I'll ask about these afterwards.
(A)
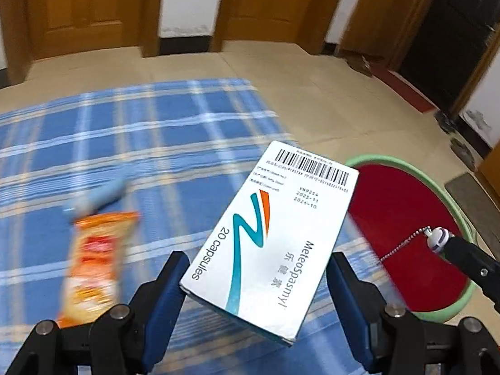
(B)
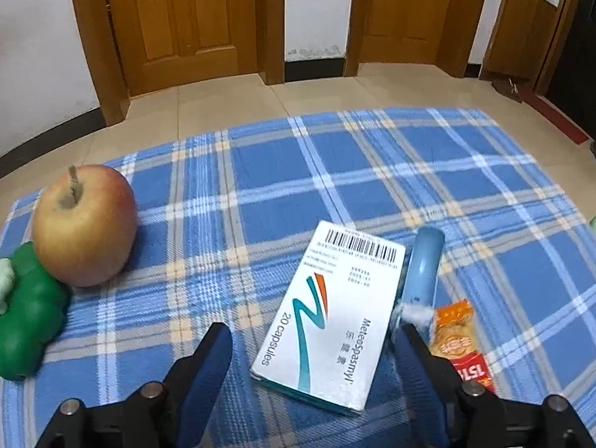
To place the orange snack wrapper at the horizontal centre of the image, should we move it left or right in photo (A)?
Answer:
Right.
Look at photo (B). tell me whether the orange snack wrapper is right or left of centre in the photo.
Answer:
Right.
